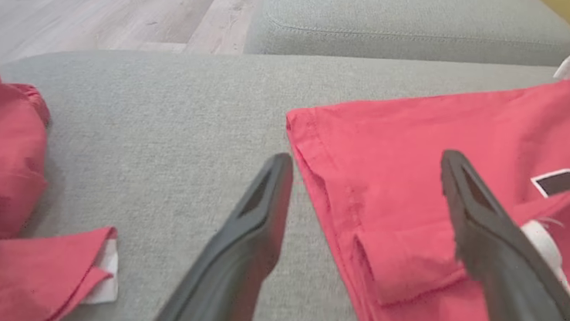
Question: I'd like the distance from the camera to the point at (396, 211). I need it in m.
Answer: It's 0.209 m away.

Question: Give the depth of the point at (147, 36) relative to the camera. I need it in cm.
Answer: Estimated at 127.1 cm.

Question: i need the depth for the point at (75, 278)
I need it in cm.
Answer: I'd estimate 18.4 cm.

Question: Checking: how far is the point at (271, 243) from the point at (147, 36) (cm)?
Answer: roughly 132.5 cm

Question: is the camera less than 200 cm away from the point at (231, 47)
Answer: Yes

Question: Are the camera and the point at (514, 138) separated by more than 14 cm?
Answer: Yes

